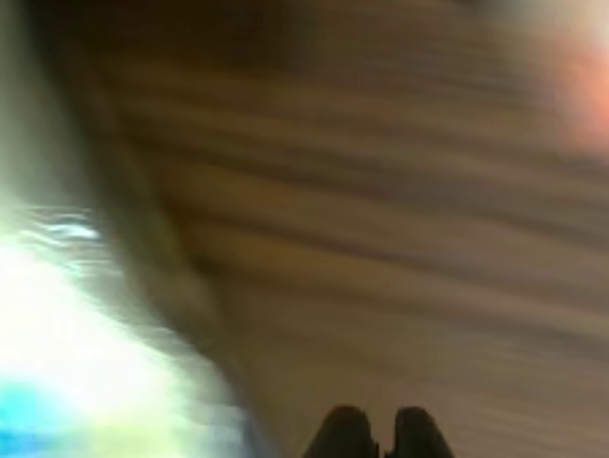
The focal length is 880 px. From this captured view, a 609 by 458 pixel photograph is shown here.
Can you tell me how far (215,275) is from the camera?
0.157 meters

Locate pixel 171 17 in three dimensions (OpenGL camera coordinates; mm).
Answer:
(-20, 33, -135)

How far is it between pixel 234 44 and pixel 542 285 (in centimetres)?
6.0

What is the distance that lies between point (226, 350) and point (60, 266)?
4.4 centimetres

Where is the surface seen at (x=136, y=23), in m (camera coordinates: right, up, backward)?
(-0.026, 0.032, -0.138)

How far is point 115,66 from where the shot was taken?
143mm

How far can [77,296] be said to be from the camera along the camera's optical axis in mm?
132

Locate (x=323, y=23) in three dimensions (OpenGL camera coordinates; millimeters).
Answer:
(3, 30, -126)

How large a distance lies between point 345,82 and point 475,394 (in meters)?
0.057

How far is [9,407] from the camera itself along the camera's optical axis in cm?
14.0

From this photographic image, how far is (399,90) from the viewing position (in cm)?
12.7

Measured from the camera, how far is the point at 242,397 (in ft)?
0.553

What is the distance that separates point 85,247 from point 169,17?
0.121 feet

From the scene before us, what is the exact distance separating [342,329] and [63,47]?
0.066 meters

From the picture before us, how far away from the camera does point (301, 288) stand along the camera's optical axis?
0.496 feet

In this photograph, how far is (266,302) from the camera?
15.6 cm

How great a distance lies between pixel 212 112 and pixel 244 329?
0.041m

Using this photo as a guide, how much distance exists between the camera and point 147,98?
0.144m
